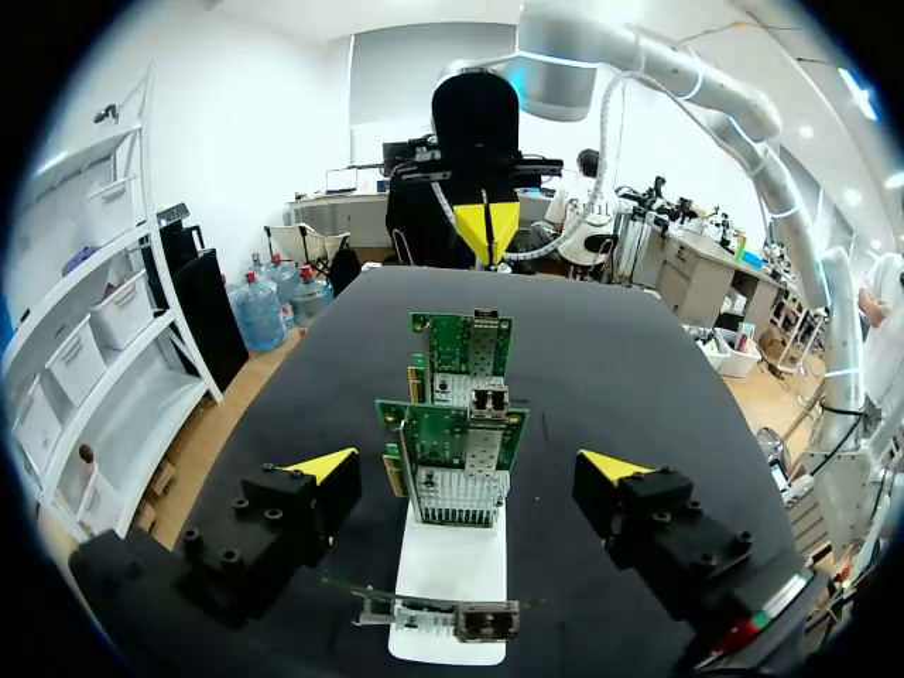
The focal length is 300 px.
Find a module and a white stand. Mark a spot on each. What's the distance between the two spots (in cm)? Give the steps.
Module: at (454, 451), depth ≈ 13.7 cm
White stand: at (447, 564), depth ≈ 17.8 cm
Difference in the image plane ≈ 11.3 cm
Depth difference = 17.8 - 13.7 = 4.1 cm
Total distance = sqrt(difference in the image plane^2 + depth difference^2) = sqrt(11.3^2 + 4.1^2) = 12.0 cm
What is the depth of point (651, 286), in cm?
191.2
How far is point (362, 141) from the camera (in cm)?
241.9
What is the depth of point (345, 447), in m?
0.265
